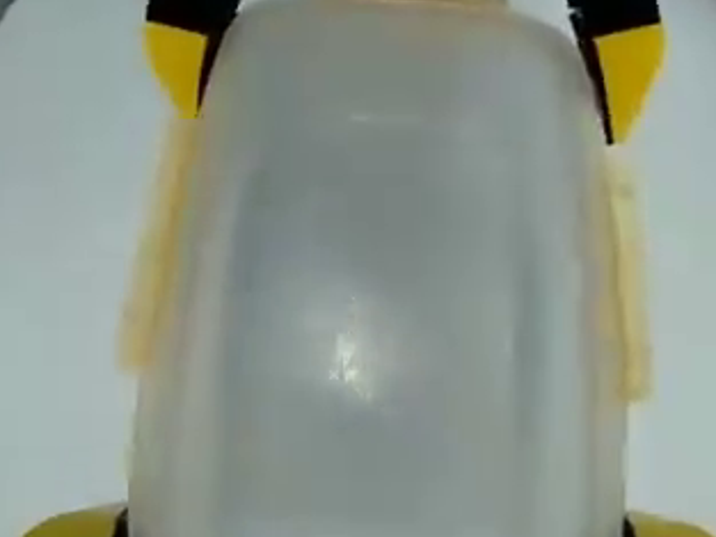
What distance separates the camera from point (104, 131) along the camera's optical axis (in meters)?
0.202

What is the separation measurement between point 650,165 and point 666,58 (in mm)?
93

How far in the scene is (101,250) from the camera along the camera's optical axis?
0.595ft

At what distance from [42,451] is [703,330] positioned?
28.3cm

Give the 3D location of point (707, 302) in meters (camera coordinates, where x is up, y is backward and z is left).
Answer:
(-0.012, -0.177, -0.157)

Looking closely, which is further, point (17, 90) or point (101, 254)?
point (17, 90)

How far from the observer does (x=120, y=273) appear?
0.178 m

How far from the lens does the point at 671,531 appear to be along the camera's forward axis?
0.260 ft

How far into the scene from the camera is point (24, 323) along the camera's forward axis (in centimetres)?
17.1

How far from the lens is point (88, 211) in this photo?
187 millimetres

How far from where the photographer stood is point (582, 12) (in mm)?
94

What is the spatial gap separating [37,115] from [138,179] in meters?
0.089

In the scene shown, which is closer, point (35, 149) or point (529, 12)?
point (35, 149)

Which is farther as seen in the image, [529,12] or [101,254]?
[529,12]

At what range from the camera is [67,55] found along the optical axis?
0.730 feet

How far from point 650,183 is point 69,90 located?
0.966ft

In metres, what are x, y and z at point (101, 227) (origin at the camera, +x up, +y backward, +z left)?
(0.019, -0.185, 0.108)

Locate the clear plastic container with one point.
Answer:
(371,321)
